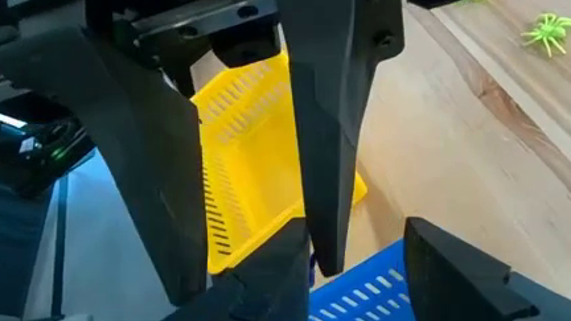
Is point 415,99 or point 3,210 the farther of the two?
point 3,210

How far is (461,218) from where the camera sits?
244 millimetres

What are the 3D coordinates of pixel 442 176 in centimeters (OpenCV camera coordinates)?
(9.9, 1.0, 26.3)

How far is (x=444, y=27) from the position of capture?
0.31 metres

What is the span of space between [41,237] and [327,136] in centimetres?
249.4

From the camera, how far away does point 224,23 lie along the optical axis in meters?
0.14

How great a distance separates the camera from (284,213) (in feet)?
0.83

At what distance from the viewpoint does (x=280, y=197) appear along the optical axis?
33.2 cm

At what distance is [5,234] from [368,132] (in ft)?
7.51

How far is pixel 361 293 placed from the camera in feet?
0.71

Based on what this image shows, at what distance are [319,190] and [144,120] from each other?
0.176ft

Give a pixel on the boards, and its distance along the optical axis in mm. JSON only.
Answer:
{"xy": [551, 135], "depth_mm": 233}

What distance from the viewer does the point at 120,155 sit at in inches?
4.59

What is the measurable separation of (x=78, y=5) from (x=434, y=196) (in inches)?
8.41

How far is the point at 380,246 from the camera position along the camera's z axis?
268 millimetres

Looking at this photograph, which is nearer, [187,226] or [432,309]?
[432,309]

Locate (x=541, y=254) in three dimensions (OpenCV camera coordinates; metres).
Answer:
(0.133, 0.049, 0.212)

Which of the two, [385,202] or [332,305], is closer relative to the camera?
[332,305]
